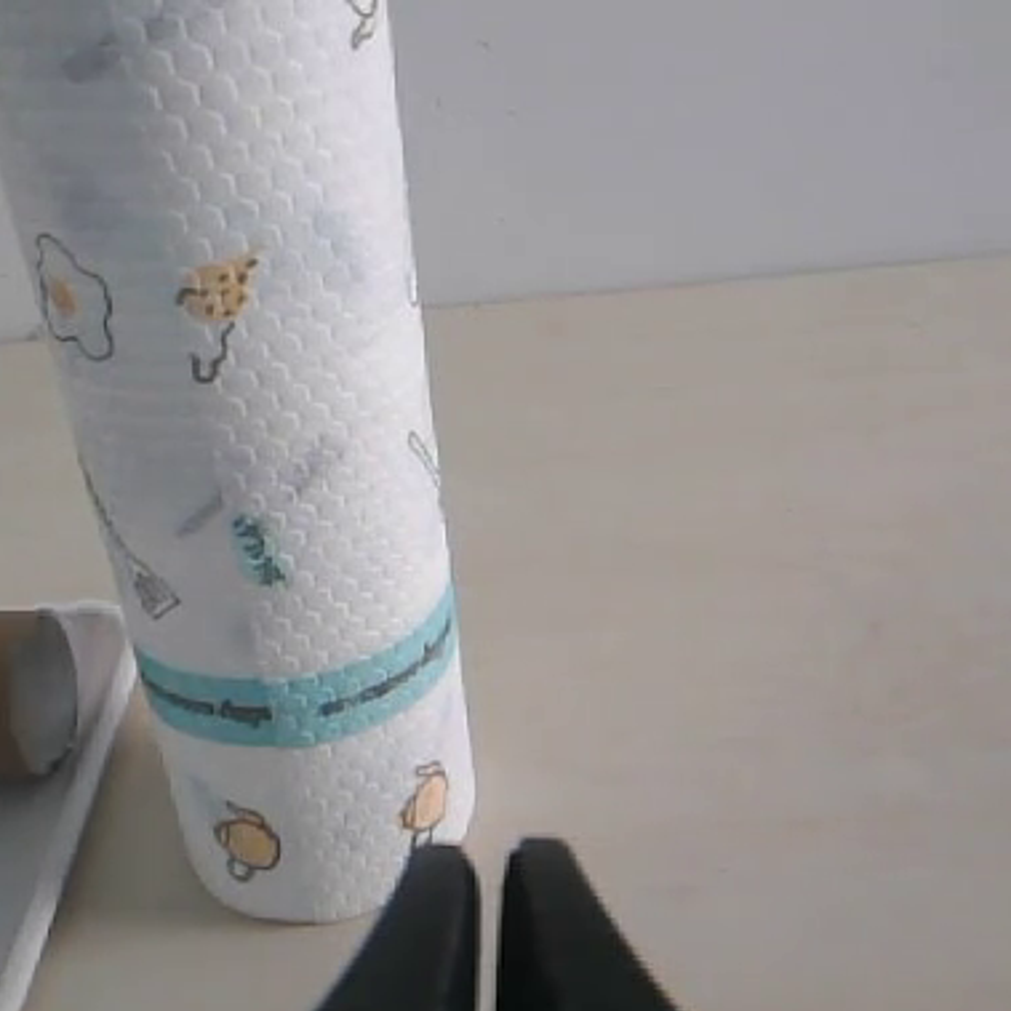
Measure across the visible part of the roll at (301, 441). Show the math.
Real size ≈ 7.6 cm
Opposite edges: (83, 467), (430, 427)
Size in pixels = sqrt((430 - 83)^2 + (467 - 427)^2) = 349 px
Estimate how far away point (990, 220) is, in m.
0.66
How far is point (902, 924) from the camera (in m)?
0.33
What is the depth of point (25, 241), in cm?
25.9
